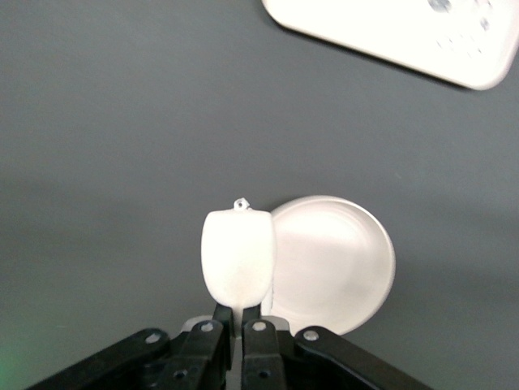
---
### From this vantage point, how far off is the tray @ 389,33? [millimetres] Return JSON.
{"result_mm": 361}

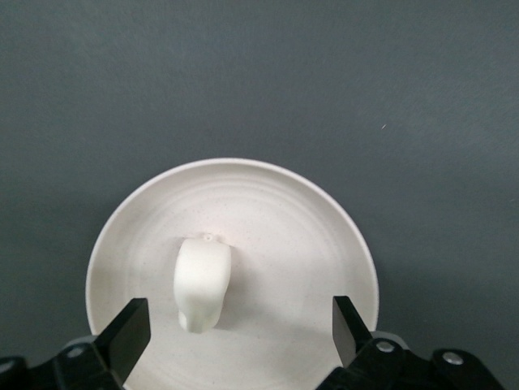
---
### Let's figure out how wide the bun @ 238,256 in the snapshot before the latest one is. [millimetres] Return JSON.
{"result_mm": 33}

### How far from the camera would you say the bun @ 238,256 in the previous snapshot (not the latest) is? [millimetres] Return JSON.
{"result_mm": 138}

